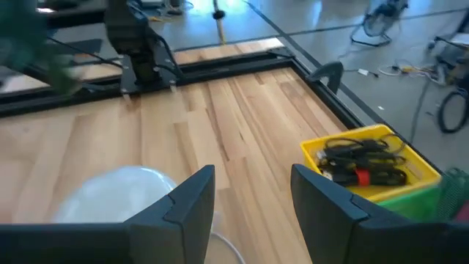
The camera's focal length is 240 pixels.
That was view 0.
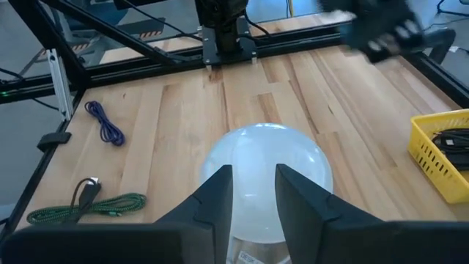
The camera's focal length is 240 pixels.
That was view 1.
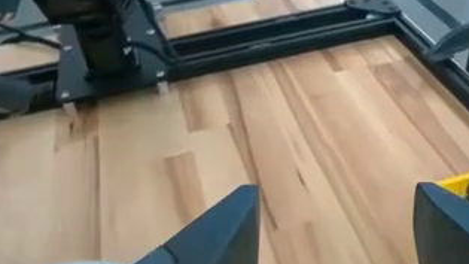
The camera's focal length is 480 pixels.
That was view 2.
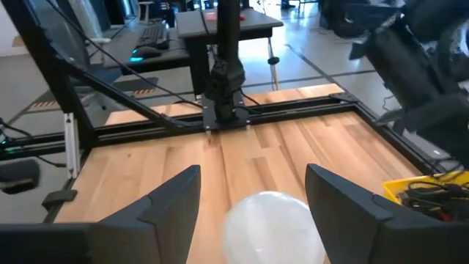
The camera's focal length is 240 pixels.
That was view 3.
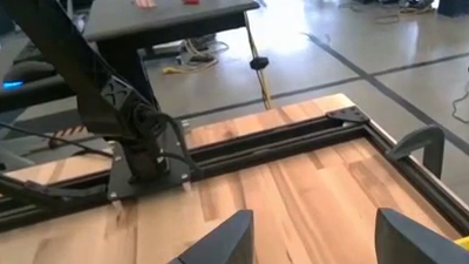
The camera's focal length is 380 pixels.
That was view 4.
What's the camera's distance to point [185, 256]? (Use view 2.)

Somewhere near 0.072 metres.

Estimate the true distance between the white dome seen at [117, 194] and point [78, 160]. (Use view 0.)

Around 0.308 metres, point to point.

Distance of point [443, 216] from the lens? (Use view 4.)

Somewhere near 0.443 metres.

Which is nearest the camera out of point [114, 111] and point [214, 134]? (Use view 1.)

Point [214, 134] is the nearer one.

